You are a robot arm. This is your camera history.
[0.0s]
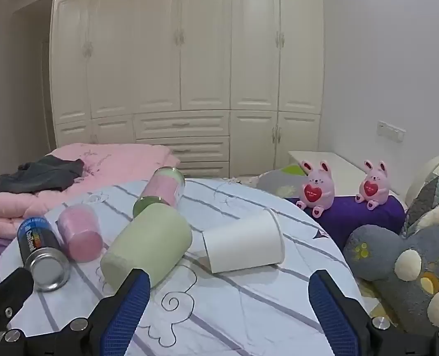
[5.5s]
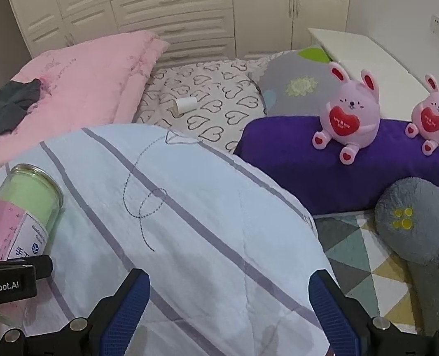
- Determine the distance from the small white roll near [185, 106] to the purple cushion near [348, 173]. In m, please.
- 0.72 m.
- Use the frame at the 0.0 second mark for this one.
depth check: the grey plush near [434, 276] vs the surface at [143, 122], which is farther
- The surface at [143, 122].
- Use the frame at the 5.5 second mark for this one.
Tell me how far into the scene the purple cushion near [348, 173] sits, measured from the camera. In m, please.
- 0.44 m.
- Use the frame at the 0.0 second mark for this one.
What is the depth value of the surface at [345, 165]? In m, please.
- 1.54 m.
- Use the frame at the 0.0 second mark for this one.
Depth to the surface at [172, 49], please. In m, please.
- 1.83 m.
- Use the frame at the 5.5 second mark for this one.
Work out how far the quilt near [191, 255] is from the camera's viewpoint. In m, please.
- 0.18 m.
